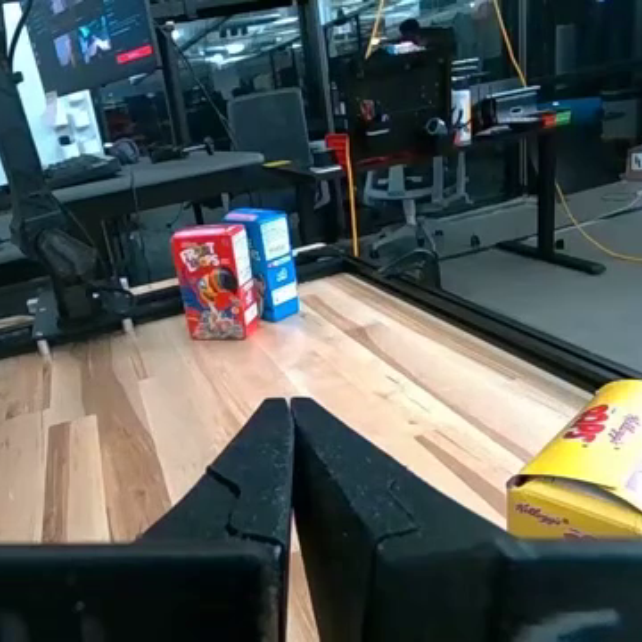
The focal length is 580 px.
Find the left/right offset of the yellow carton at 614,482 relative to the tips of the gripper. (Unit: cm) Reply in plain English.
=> Estimate: 9.8 cm right.
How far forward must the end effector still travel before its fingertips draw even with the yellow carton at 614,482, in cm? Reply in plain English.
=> Roughly 4.4 cm.
